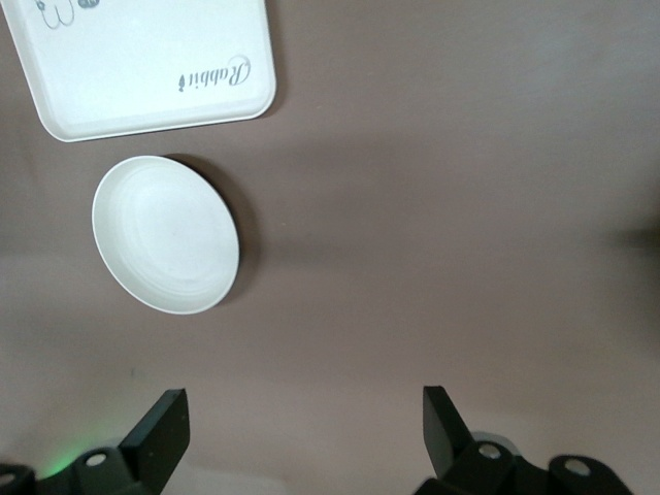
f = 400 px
depth of the point at 288,456: 57.9cm
distance from camera to the point at 446,120: 37.3cm
the plate located at 166,235–the point at 288,456 distance: 35.9cm
the point at 58,149 farther than the point at 183,436 by: 35.4cm
the plate located at 166,235 distance to camera: 49.9cm
depth at the point at 385,433: 51.8cm
the point at 578,146 distance from lens: 35.3cm
the point at 59,60 depth from viewpoint: 45.1cm
